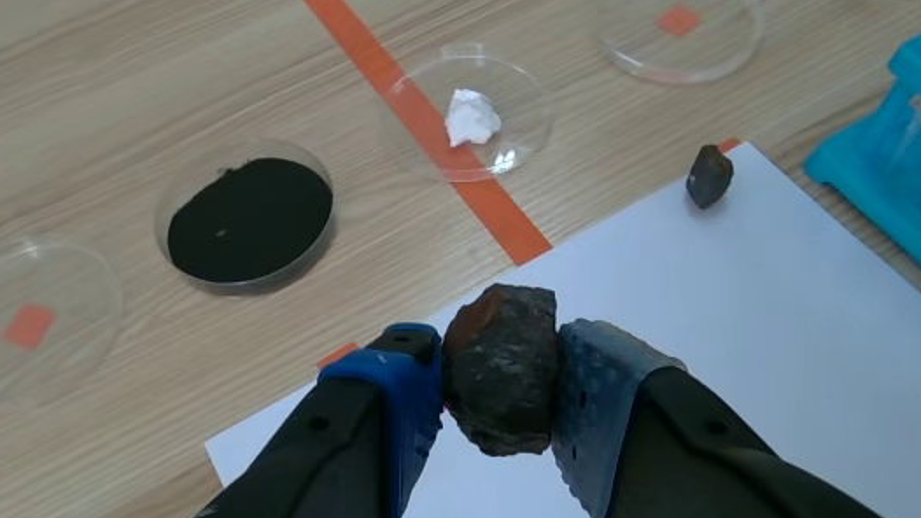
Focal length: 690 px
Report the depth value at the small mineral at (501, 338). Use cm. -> Around 12.3cm.
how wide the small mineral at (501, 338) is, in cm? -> 2.1cm or so.
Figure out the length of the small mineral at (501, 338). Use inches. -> Estimated 1.3in.
